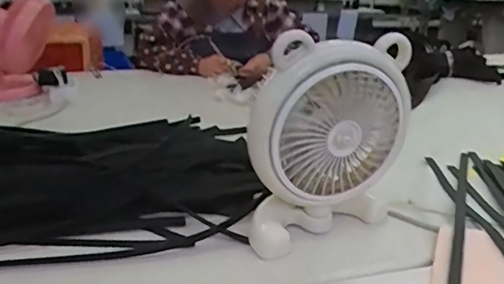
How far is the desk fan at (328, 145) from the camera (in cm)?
67.4
